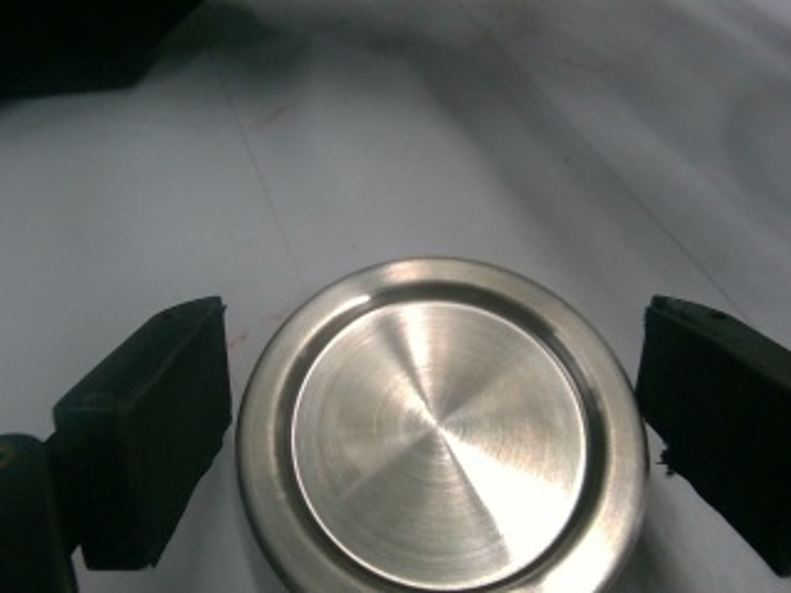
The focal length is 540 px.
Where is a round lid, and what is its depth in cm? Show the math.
Location: (441, 438)
Edge pixels: (241, 424), (641, 424)
Size in pixels = 641 - 241 = 400 px
True size ≈ 5.9 cm
Distance from the camera = focal length · true size / size in pixels = 540 · 5.9 / 400 = 8.0 cm
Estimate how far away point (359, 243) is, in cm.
14.0
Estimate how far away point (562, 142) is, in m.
0.158
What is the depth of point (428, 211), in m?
0.145
